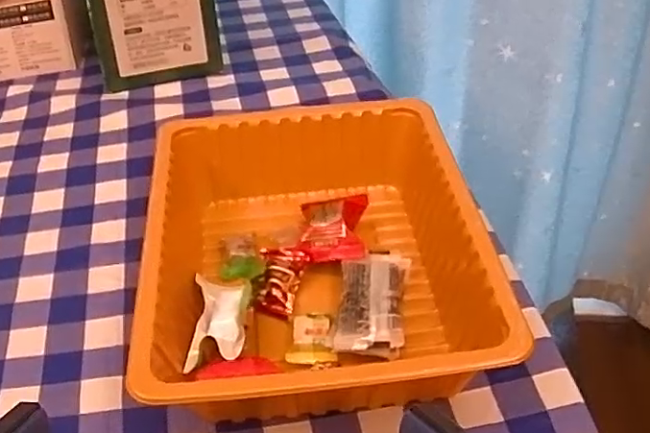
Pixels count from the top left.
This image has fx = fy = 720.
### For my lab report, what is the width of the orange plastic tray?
213 millimetres.

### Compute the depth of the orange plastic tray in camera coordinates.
568 millimetres.

